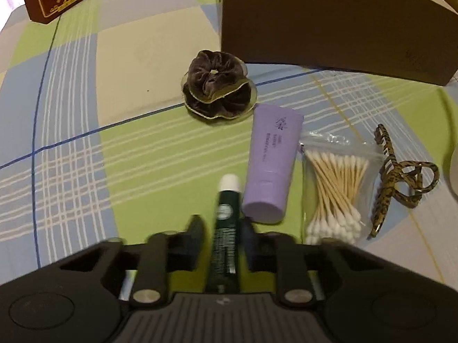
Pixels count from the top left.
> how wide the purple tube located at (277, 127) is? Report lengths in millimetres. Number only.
30
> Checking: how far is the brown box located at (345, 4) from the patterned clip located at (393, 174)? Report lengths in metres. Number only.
0.151
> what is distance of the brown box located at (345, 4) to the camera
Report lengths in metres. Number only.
0.181
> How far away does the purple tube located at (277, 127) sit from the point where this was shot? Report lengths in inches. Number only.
7.3
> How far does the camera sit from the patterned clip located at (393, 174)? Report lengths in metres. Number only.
0.162
